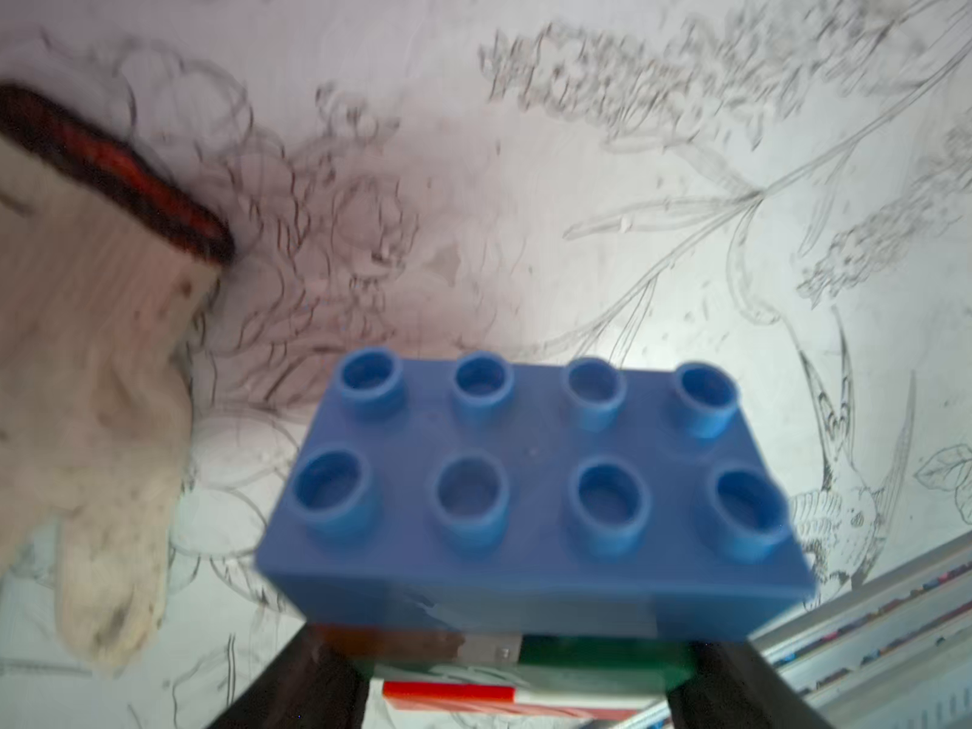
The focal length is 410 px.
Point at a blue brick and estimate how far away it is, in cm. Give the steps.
Pixel: (500, 497)
Endpoints: (287, 483), (786, 507)
Size in pixels = √((786 − 287)² + (507 − 483)²) = 500 px
True size ≈ 6.5 cm
Depth = focal length × true size / size in pixels = 410 × 6.5 / 500 = 5.3 cm
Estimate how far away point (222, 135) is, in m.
0.127
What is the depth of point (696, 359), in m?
0.179
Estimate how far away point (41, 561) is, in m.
0.142
